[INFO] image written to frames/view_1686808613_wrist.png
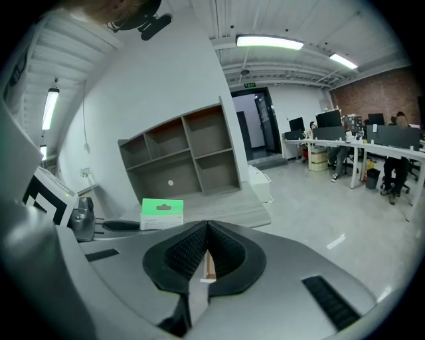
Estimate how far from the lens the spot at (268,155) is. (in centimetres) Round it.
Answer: 316 cm or so.
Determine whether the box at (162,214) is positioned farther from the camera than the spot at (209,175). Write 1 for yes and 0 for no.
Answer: 0
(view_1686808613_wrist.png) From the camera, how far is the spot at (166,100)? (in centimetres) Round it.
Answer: About 64 cm from the camera.
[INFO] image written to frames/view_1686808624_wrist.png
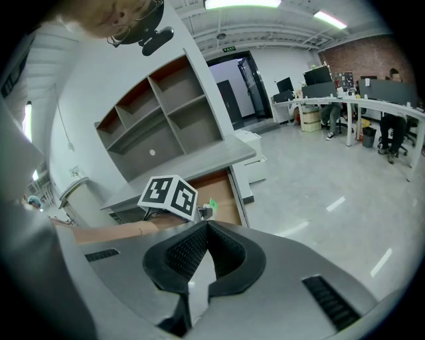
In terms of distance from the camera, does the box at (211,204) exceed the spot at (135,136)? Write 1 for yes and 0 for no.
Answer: 0
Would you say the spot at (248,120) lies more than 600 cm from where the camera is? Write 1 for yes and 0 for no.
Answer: 0
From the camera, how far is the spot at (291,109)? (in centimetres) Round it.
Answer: Close to 237 cm.
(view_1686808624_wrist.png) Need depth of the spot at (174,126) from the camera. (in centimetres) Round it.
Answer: It's about 58 cm away.
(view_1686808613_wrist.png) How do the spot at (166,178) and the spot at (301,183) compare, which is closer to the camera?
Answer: The spot at (166,178), I think.
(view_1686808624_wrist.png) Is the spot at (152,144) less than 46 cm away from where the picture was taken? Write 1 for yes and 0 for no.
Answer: 0
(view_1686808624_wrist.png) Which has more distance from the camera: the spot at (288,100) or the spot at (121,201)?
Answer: That's the spot at (288,100).
